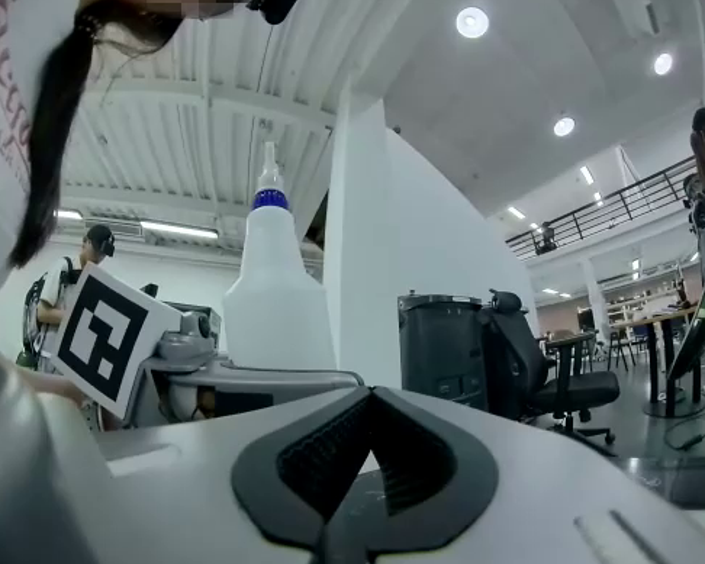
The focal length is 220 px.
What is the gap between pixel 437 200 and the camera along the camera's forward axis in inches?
88.92

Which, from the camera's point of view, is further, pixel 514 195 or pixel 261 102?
pixel 514 195

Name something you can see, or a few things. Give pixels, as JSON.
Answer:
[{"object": "bottle", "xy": [274, 286]}]

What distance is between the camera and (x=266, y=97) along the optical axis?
1.307m

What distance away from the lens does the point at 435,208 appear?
2.193 metres

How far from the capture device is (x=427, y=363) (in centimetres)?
96.5

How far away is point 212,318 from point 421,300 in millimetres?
942

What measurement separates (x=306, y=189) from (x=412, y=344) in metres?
1.771

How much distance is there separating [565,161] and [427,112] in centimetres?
345.9

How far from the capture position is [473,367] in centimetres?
102.8

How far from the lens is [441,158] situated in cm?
456.3

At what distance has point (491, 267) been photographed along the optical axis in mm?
2398

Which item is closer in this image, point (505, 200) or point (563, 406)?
point (563, 406)

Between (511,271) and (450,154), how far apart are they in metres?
3.332

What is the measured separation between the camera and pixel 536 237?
4.143m

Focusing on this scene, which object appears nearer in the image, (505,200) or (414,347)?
(414,347)

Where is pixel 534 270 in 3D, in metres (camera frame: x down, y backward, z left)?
(-0.294, -3.941, -4.049)

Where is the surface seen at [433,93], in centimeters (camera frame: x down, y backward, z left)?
(-342.5, -308.7, -134.8)
